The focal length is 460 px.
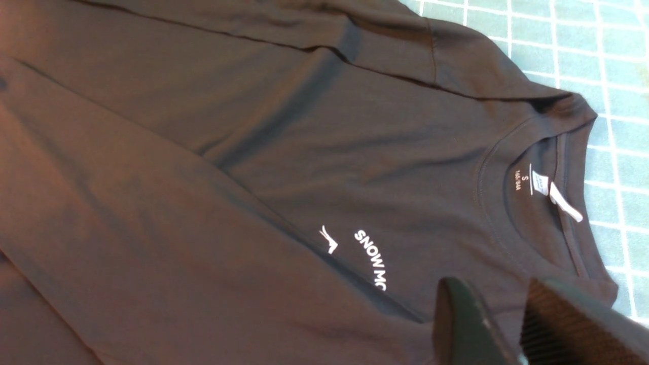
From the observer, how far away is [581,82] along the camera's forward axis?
0.46 metres

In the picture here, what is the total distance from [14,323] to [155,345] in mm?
108

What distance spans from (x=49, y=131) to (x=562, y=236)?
45.2 centimetres

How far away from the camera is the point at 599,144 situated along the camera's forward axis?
432 mm

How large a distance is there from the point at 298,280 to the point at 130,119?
0.21 metres

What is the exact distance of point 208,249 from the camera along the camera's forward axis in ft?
1.21

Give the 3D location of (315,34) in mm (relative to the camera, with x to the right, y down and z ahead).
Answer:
(-19, -159, 466)

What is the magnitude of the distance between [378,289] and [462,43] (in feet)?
0.85

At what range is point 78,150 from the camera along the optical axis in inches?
15.88

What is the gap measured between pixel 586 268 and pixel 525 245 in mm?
50

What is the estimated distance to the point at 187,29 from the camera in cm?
47.0

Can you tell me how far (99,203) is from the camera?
0.38 metres

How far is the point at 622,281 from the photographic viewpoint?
374 millimetres

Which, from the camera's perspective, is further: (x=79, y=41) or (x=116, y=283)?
(x=79, y=41)

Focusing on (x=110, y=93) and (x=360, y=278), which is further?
(x=110, y=93)

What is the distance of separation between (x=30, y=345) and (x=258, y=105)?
0.861 feet

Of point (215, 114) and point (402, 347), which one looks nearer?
point (402, 347)

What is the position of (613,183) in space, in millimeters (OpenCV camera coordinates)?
(250, -6, 413)

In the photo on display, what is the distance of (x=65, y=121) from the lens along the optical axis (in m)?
0.42

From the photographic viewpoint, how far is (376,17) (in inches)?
18.47

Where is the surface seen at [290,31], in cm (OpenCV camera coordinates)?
(-4.4, -16.2, 46.9)
